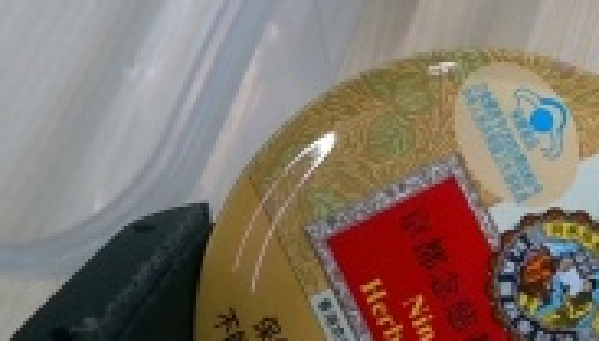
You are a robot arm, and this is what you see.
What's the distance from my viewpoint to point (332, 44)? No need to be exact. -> ~10 inches.
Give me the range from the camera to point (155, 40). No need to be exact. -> ~11 inches.
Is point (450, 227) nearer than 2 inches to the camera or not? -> No.
